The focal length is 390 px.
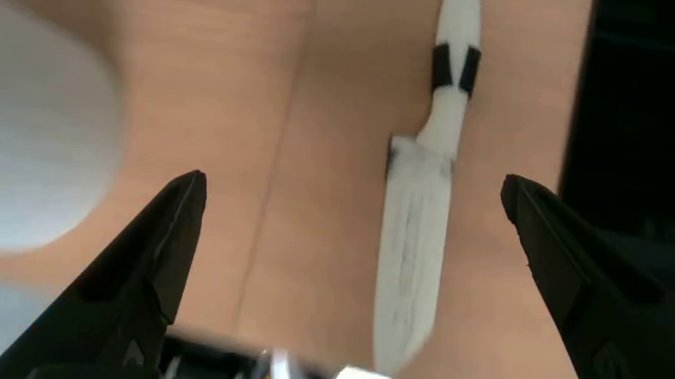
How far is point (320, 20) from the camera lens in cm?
31.7

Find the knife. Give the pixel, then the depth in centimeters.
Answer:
(426, 218), 28.3 centimeters

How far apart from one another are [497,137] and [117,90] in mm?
303

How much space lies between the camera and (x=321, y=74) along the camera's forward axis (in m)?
0.31

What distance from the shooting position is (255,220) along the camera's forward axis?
299 mm

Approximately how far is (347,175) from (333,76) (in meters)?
0.08

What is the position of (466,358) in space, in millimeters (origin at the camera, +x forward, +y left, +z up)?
(288, -94, -123)

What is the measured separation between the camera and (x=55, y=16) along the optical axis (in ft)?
1.06

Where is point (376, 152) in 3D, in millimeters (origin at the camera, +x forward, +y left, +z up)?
(302, -29, 28)

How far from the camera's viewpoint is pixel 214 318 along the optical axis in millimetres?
293

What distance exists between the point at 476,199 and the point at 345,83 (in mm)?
134

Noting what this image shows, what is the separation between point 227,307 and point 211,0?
0.25m

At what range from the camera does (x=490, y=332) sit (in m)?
0.29

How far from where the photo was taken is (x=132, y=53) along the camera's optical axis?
319 mm

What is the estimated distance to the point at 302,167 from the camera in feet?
0.99

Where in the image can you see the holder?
(18,134)
